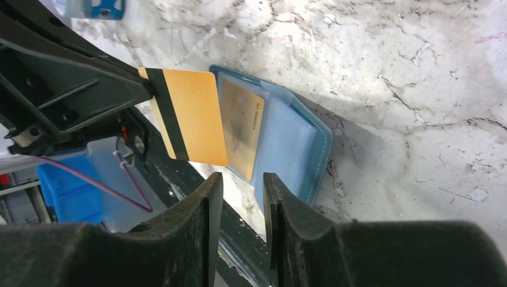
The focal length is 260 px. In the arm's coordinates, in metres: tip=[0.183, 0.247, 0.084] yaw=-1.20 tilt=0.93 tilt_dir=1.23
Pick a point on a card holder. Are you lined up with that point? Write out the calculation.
Card holder: at (295, 137)
Going straight down, the gripper lands at: (289, 157)
Gap right in the image ≈ 0.004 m
Gap up in the image ≈ 0.016 m
Image right, in the arm's axes = (cos(yaw), sin(yaw)) = (cos(-1.20), sin(-1.20)) = (0.362, -0.932)
Image up, in the arm's axes = (-sin(yaw), cos(yaw)) = (0.932, 0.362)
Move = gap right · image right + gap up · image up = 0.004 · (0.362, -0.932) + 0.016 · (0.932, 0.362) = (0.016, 0.002) m
New position = tip + move = (0.183, 0.247) + (0.016, 0.002) = (0.199, 0.249) m
Length of the move = √(0.016² + 0.002²) = 0.016 m
Lined up (within 0.02 m)? 0.016 < 0.02, so yes
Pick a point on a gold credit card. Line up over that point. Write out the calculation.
Gold credit card: at (241, 107)
Going straight down, the gripper lands at: (289, 157)
Gap right in the image ≈ -0.064 m
Gap up in the image ≈ 0.025 m
Image right, in the arm's axes = (cos(yaw), sin(yaw)) = (cos(-1.20), sin(-1.20)) = (0.362, -0.932)
Image up, in the arm's axes = (-sin(yaw), cos(yaw)) = (0.932, 0.362)
Move = gap right · image right + gap up · image up = -0.064 · (0.362, -0.932) + 0.025 · (0.932, 0.362) = (0.000, 0.069) m
New position = tip + move = (0.183, 0.247) + (0.000, 0.069) = (0.183, 0.316) m
Length of the move = √(0.000² + 0.069²) = 0.069 m
Lined up before moving (within 0.02 m)? 0.069 ≥ 0.02, so no
